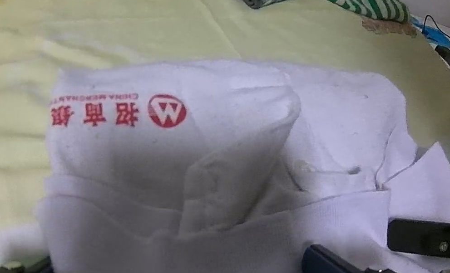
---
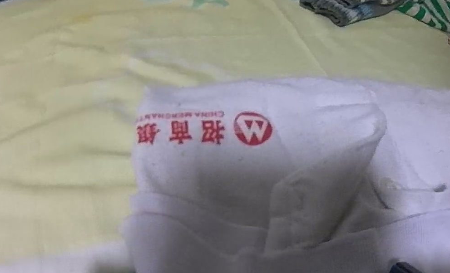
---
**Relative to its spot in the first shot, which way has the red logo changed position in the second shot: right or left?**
right

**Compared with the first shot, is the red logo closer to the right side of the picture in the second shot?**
yes

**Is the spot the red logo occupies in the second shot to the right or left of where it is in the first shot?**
right

